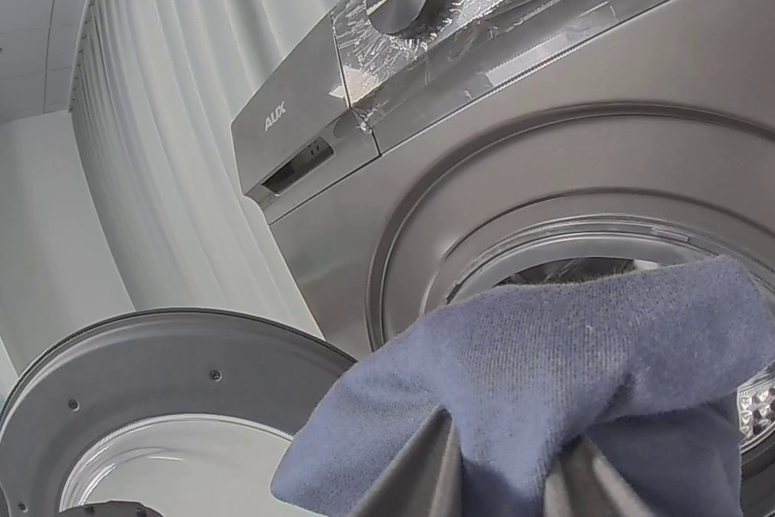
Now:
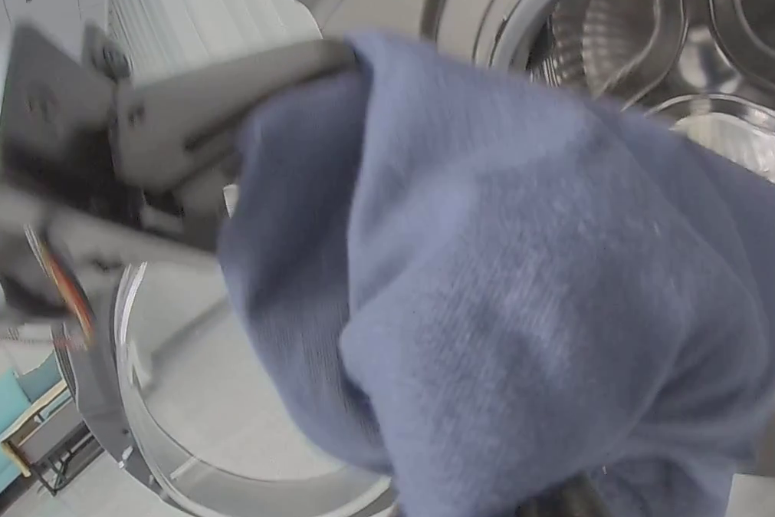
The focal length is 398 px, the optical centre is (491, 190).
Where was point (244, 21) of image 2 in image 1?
[203, 131]
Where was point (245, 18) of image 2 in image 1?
[205, 129]
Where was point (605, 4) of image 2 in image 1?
hidden
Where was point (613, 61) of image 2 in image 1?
hidden
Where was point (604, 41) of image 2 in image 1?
hidden
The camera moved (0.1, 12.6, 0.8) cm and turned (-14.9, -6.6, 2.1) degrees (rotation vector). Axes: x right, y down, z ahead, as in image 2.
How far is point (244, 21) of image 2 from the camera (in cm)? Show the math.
In image 1: (203, 131)
Lens distortion: too large to triangulate
Estimated depth ≈ 133.1 cm
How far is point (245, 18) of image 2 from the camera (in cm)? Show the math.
In image 1: (205, 129)
Lens distortion: too large to triangulate
Estimated depth ≈ 131.7 cm
